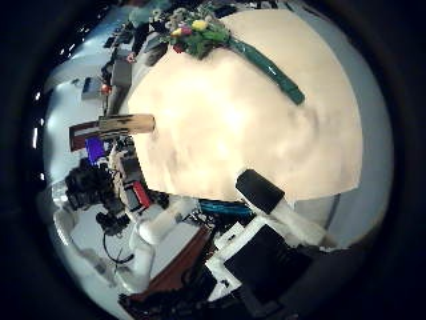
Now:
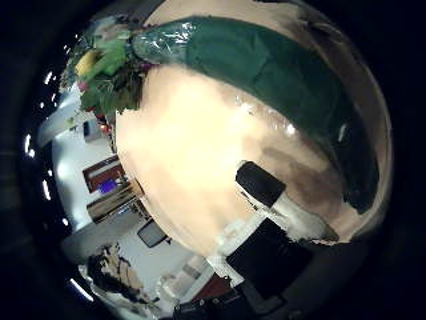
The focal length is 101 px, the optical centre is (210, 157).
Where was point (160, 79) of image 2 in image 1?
[224, 54]
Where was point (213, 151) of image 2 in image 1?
[241, 80]
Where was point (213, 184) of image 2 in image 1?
[236, 93]
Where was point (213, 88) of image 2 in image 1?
[246, 64]
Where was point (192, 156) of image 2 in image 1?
[230, 82]
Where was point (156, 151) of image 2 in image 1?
[204, 81]
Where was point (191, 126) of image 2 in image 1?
[234, 72]
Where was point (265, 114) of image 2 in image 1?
[259, 73]
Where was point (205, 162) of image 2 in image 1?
[236, 84]
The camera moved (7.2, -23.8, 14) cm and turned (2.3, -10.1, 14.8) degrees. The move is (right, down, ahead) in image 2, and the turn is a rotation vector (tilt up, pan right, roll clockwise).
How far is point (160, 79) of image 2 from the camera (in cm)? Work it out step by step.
Same point in image 1: (224, 54)
Lens distortion: too large to triangulate
Depth ≈ 11.2 cm
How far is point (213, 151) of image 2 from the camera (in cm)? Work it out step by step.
Same point in image 1: (241, 80)
Lens distortion: too large to triangulate
Depth ≈ 10.7 cm
